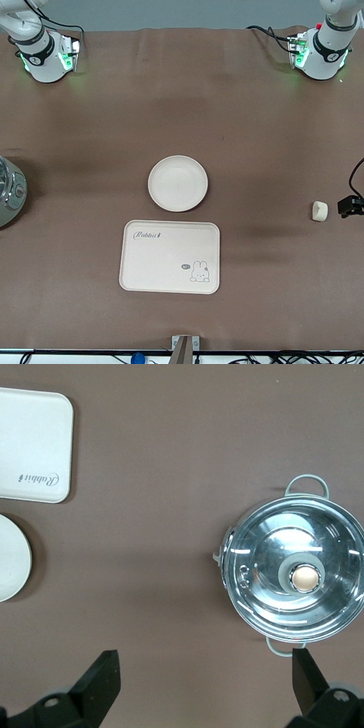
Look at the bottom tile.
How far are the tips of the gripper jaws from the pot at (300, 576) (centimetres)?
28.4 centimetres
